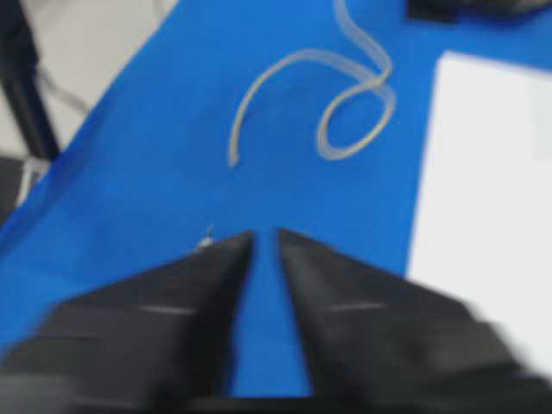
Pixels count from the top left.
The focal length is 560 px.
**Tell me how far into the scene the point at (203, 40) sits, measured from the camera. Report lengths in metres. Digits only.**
0.545

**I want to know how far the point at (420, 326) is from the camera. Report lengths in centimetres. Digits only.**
7.8

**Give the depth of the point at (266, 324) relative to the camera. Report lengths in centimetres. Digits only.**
36.3

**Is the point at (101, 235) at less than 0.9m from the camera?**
yes

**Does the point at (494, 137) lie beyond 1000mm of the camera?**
no

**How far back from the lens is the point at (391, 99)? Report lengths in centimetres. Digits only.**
49.4

